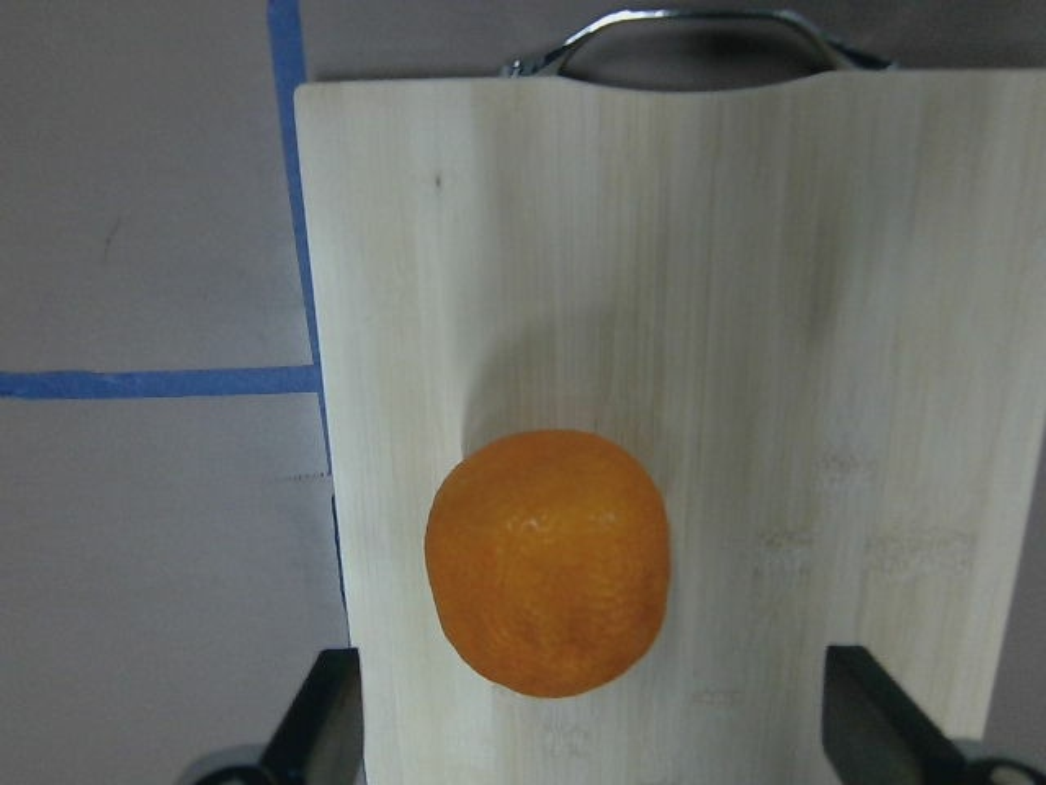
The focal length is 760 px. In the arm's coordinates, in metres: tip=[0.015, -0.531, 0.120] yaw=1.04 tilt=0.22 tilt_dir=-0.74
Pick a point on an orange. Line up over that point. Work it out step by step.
Orange: at (546, 535)
Where the gripper would land: (582, 582)
Error right in the image ≈ -0.009 m
Error up in the image ≈ 0.010 m
Image right, in the arm's axes = (cos(yaw), sin(yaw)) = (cos(1.04), sin(1.04)) = (0.506, 0.862)
Image up, in the arm's axes = (-sin(yaw), cos(yaw)) = (-0.862, 0.506)
Move = error right * image right + error up * image up = -0.009 * (0.506, 0.862) + 0.010 * (-0.862, 0.506) = (-0.013, -0.003) m
Goal = tip + move = (0.015, -0.531) + (-0.013, -0.003) = (0.002, -0.534) m
Distance to move = sqrt((-0.013)^2 + (-0.003)^2) = 0.013 m
Lined up before moving (within 0.02 m)? 0.013 < 0.02, so yes
